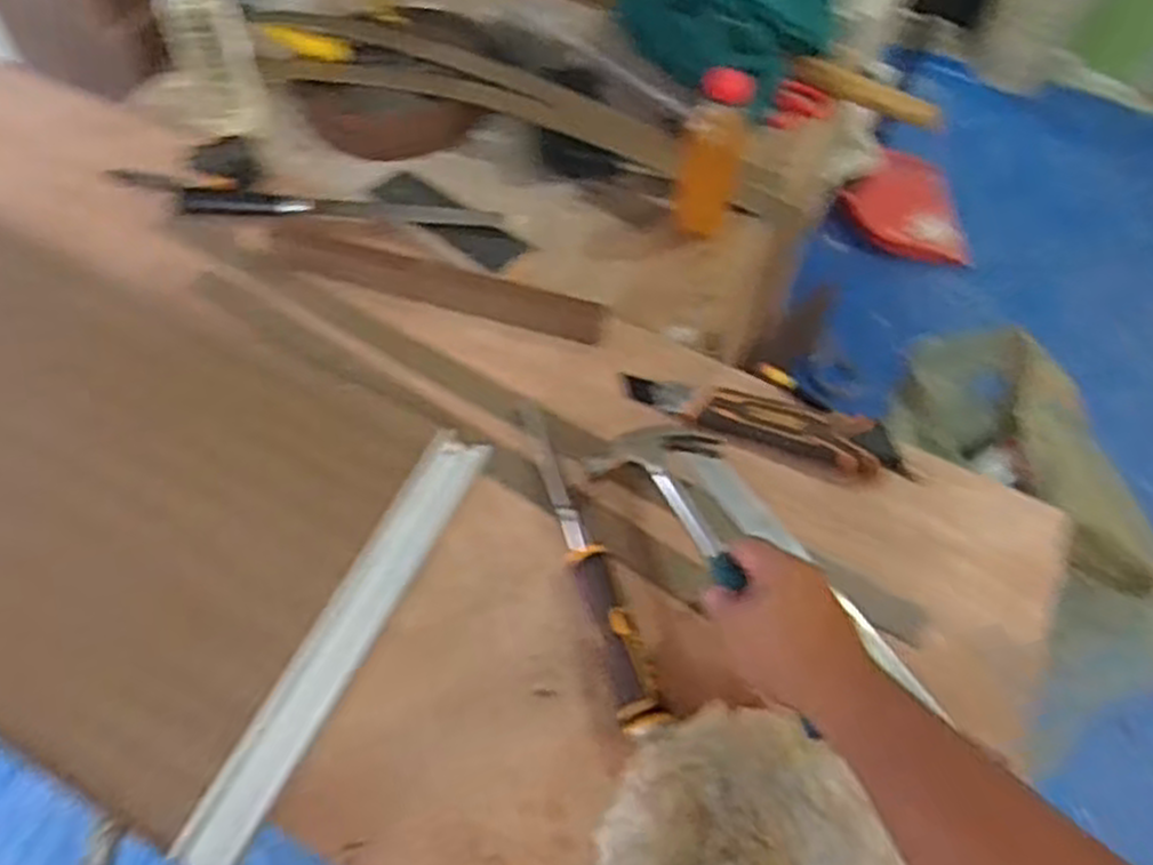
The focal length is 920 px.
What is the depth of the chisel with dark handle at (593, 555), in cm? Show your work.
Edge pixels: (521, 408), (649, 731)
True span ≈ 25.2 cm
Span in the image = √((649 − 521)² + (731 − 408)²) = 347 px
Distance = focal length × true span / span in the image = 920 × 25.2 / 347 = 66.8 cm
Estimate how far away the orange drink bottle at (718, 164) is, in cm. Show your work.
Edge pixels: (732, 67), (694, 238)
True span ≈ 16.0 cm
Span in the image = √((732 − 694)² + (238 − 67)²) = 175 px
Distance = focal length × true span / span in the image = 920 × 16.0 / 175 = 84.1 cm
